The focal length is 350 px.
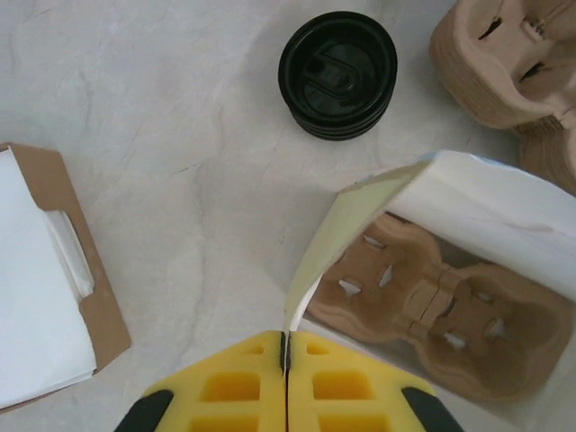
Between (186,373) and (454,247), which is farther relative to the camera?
(454,247)

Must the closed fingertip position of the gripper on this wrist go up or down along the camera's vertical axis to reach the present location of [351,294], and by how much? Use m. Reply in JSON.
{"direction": "down", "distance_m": 0.033}

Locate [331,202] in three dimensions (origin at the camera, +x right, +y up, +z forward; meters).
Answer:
(0.045, 0.014, 0.329)

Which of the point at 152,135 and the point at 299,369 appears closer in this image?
the point at 299,369

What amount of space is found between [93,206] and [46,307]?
10.0cm

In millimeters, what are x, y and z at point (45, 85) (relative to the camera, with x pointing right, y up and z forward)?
(-233, 129, 342)

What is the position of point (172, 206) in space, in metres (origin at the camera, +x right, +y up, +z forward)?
(-0.106, 0.010, 0.339)

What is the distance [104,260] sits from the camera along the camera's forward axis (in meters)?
0.346

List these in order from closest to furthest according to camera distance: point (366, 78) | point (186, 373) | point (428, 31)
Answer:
point (186, 373), point (366, 78), point (428, 31)

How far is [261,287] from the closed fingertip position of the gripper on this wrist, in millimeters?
247

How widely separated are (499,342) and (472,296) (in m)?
0.044

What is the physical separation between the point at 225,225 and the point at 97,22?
230 millimetres

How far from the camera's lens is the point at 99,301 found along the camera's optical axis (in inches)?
12.67

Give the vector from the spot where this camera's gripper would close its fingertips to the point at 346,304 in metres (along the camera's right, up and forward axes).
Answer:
(0.051, -0.037, 0.199)

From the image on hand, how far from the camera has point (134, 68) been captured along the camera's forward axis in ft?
1.101

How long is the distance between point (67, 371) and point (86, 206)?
14.9 centimetres

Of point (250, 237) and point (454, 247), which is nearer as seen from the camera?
point (454, 247)

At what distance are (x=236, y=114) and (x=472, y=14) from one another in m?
0.201

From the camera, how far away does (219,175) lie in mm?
335

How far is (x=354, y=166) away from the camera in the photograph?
32.6 cm

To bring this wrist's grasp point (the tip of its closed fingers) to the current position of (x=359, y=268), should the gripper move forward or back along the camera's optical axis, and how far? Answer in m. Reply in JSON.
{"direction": "forward", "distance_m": 0.217}

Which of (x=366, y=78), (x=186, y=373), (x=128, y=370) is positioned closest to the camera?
(x=186, y=373)

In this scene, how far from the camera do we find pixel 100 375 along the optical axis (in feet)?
1.154

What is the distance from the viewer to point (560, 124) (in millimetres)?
232

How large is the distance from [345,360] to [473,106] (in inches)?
10.07

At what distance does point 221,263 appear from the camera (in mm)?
338

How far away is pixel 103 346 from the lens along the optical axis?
1.004ft
